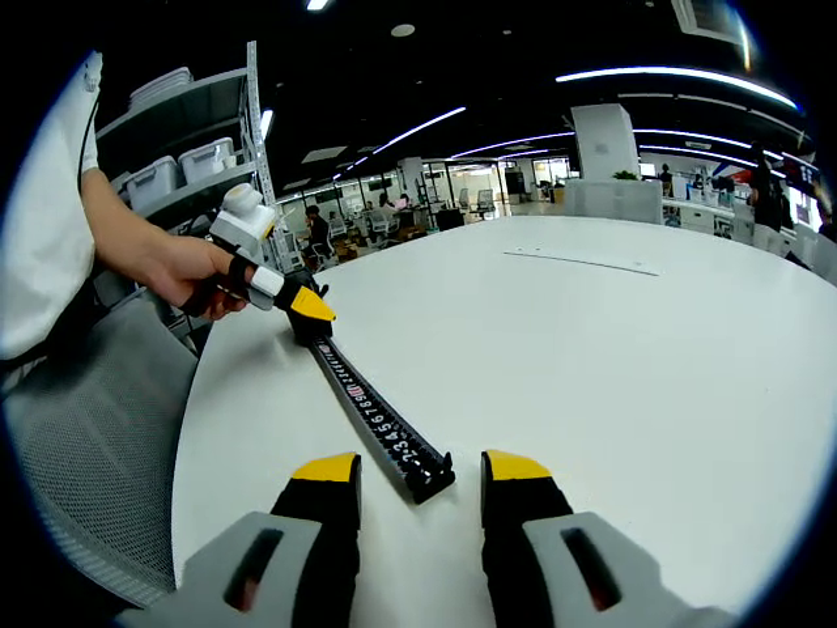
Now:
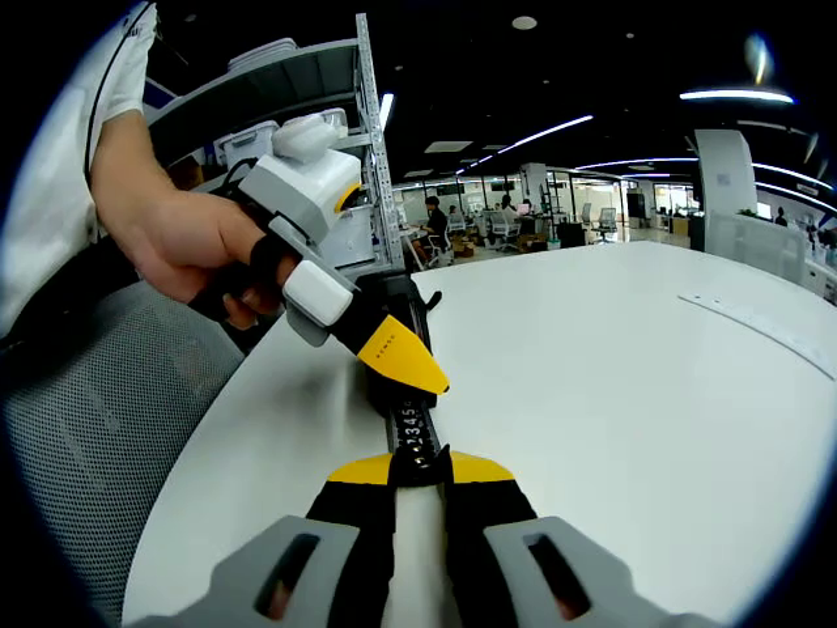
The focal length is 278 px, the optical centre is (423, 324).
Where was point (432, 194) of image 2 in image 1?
[311, 203]
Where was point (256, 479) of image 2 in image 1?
[245, 396]
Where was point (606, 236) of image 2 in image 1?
[485, 216]
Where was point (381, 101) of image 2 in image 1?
[261, 120]
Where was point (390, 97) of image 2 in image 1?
[269, 113]
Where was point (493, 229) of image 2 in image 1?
[373, 228]
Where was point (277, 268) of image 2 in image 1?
[244, 273]
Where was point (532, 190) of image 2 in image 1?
[409, 184]
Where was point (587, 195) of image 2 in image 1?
[465, 181]
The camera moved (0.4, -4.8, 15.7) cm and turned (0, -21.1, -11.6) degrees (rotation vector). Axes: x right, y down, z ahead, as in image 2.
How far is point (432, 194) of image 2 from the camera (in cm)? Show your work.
Match in image 1: (311, 203)
Lens distortion: too large to triangulate
Depth by eye ≈ 538.1 cm
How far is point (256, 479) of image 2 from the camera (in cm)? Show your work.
Match in image 1: (245, 396)
Lens distortion: too large to triangulate
Depth by eye ≈ 12.4 cm
